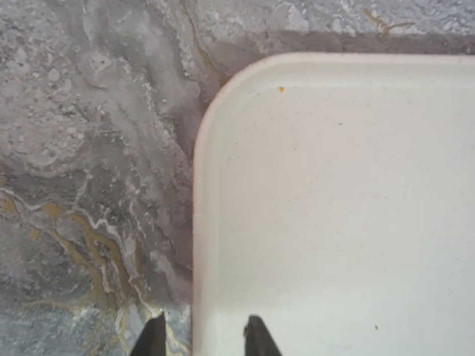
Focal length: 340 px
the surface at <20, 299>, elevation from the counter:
0.0 cm
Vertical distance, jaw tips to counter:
3.5 cm
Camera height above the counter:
12.5 cm
